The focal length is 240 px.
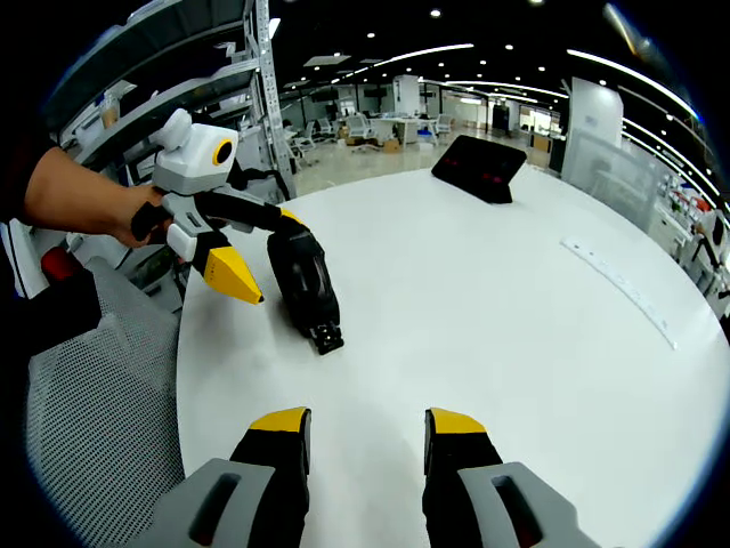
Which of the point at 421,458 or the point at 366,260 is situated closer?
the point at 421,458

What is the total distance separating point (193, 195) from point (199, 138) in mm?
53

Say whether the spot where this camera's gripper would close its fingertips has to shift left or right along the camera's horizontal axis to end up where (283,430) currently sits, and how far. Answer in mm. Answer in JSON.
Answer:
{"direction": "left", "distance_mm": 37}

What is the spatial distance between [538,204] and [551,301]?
0.328 metres

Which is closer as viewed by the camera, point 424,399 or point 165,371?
point 424,399

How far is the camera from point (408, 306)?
0.786ft

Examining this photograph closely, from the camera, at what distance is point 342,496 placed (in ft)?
0.388

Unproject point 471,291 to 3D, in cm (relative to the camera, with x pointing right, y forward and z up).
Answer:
(11.3, 24.5, 0.0)

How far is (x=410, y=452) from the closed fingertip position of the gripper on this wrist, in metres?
0.058

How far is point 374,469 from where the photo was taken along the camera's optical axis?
13.2 centimetres

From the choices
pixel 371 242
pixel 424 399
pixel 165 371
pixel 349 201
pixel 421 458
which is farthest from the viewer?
pixel 349 201

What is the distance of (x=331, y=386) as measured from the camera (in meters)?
0.184

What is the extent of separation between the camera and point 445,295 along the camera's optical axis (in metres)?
0.246

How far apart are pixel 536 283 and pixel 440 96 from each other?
6023 mm

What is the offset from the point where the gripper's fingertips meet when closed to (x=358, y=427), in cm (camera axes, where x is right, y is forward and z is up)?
(-1.0, 3.1, -3.8)

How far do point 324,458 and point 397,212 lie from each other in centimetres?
36.8

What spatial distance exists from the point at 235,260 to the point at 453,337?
0.620 ft

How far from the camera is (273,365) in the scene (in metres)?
0.201

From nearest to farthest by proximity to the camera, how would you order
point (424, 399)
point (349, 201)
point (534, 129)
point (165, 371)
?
1. point (424, 399)
2. point (165, 371)
3. point (349, 201)
4. point (534, 129)

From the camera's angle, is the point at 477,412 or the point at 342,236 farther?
the point at 342,236

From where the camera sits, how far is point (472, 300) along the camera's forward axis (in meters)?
0.236

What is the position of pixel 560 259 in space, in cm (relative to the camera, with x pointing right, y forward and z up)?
(28.6, 27.2, 4.7)

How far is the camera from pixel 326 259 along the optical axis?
1.027 feet

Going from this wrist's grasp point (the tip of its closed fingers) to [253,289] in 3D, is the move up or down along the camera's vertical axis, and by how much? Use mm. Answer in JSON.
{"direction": "up", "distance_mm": 63}

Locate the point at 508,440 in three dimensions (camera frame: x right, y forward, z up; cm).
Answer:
(10.4, 13.1, -10.9)

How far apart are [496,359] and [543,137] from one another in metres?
6.011

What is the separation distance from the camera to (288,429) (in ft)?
0.265
